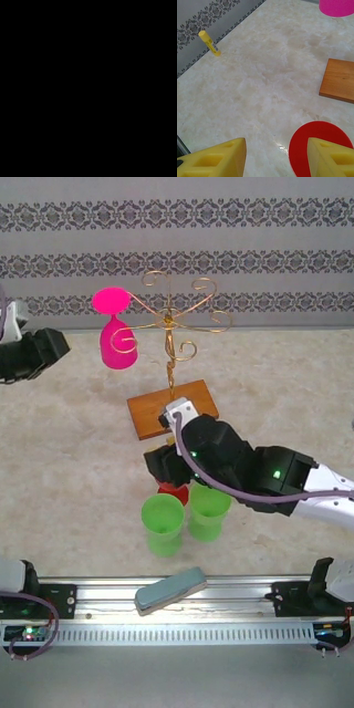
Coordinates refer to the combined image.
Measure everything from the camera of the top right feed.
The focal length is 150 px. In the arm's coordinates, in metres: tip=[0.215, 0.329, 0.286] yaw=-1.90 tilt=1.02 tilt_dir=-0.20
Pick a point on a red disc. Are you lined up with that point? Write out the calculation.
Red disc: at (300, 150)
Spot straight below the gripper: (294, 161)
Gap right in the image ≈ 0.007 m
Gap up in the image ≈ 0.013 m
Image right, in the arm's axes = (cos(yaw), sin(yaw)) = (cos(-1.90), sin(-1.90)) = (-0.323, -0.946)
Image up, in the arm's axes = (-sin(yaw), cos(yaw)) = (0.946, -0.323)
Move = gap right × image right + gap up × image up = 0.007 × (-0.323, -0.946) + 0.013 × (0.946, -0.323) = (0.010, -0.011) m
New position = tip + move = (0.215, 0.329) + (0.010, -0.011) = (0.225, 0.318) m
Distance to move = √(0.010² + (-0.011)²) = 0.015 m
Lined up (within 0.02 m)? 0.015 < 0.02, so yes
